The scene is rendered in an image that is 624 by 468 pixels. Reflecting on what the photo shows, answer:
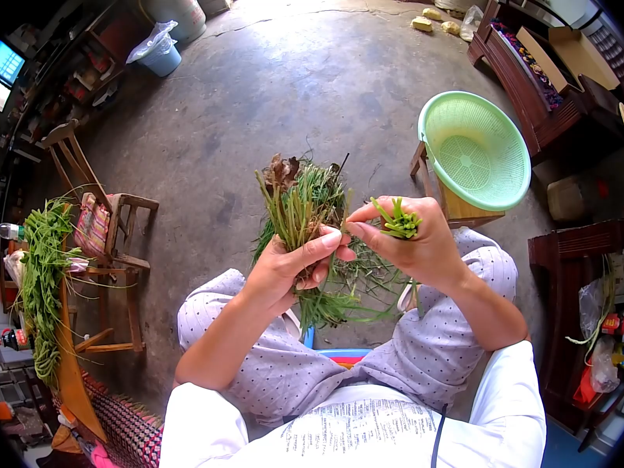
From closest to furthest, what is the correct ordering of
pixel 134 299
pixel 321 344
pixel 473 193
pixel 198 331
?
pixel 198 331, pixel 473 193, pixel 321 344, pixel 134 299

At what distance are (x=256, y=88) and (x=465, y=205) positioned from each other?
3.378 ft

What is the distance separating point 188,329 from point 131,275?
890 millimetres

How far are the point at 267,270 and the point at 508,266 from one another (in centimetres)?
37.1

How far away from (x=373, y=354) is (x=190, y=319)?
0.399m

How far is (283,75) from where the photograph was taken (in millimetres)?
985

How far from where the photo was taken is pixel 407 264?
197 millimetres

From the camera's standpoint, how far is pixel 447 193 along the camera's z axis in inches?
21.08

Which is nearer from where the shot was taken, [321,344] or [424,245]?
[424,245]

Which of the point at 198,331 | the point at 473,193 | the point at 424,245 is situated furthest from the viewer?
the point at 473,193

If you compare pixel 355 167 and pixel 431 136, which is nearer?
pixel 431 136

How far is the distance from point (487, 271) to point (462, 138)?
0.447 metres

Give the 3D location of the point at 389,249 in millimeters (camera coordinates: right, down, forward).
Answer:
(68, 13, 204)

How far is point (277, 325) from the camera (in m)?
0.469

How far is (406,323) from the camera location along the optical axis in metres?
0.482

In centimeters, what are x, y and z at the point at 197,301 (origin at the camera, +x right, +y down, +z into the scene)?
(-18.9, 11.1, 35.3)

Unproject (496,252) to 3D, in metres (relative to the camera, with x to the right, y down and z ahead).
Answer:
(0.311, 0.030, 0.316)

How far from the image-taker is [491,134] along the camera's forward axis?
1.655 ft

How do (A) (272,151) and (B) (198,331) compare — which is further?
(A) (272,151)

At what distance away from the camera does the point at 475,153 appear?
54.0cm

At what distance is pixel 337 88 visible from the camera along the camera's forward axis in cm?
93.9

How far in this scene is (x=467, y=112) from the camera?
50.6 cm

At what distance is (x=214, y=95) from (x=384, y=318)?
1.313m
